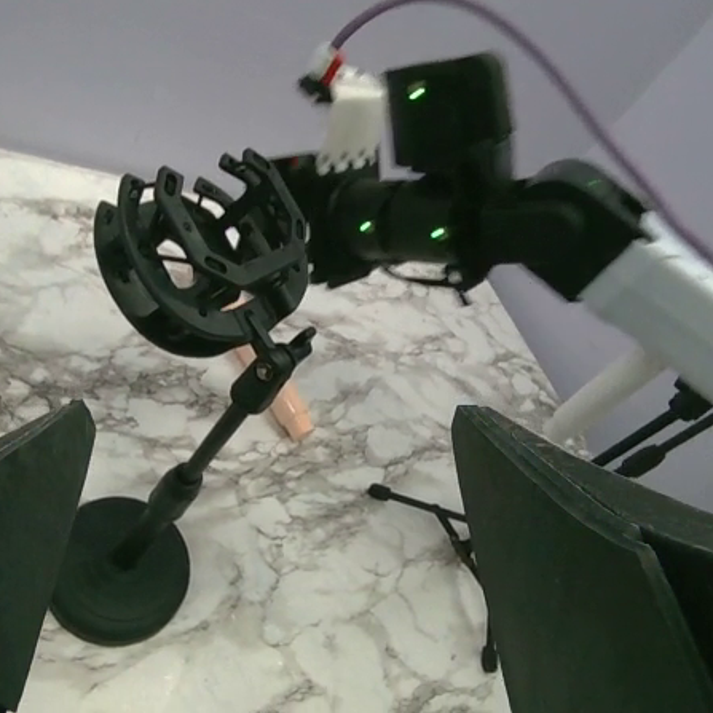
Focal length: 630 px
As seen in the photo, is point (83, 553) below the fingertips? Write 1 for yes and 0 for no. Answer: 1
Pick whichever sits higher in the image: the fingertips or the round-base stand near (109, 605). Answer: the fingertips
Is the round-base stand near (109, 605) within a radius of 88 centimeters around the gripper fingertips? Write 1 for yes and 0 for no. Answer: 1
